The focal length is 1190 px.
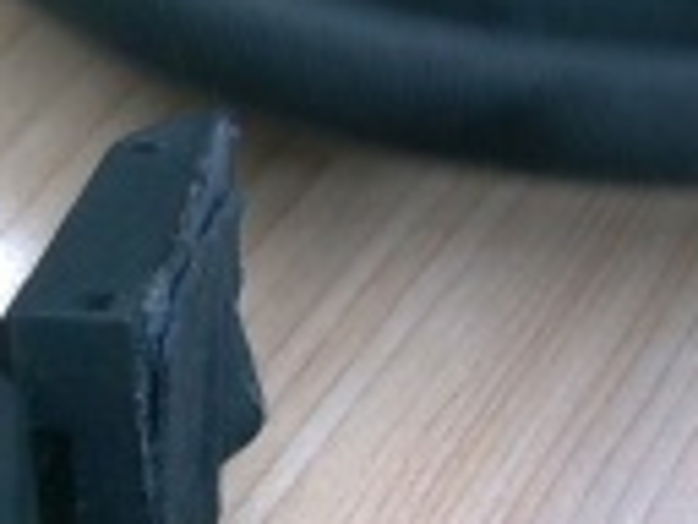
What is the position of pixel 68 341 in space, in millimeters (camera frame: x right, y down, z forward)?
(-17, 5, 74)

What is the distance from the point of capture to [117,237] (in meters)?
0.083

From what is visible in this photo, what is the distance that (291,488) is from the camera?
150 millimetres

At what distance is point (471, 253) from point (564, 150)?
0.032 m

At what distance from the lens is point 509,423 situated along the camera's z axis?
0.163 m

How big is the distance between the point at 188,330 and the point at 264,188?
8.3cm

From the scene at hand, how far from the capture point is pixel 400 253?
167 mm

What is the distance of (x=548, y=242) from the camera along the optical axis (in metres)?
0.175

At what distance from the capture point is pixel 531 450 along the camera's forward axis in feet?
0.532

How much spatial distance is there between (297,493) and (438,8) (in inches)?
2.50

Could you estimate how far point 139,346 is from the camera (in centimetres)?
7.5

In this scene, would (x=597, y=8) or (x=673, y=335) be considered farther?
(x=673, y=335)

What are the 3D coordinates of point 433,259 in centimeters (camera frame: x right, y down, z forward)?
(1.2, -0.1, 16.8)

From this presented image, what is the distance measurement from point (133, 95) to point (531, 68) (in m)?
0.056

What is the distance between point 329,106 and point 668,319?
6.7 cm

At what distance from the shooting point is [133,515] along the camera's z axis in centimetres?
7.8

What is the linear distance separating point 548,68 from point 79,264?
79mm

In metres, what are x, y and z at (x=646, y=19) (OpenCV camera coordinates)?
(0.039, -0.032, 0.152)

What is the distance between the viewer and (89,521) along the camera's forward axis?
0.255ft
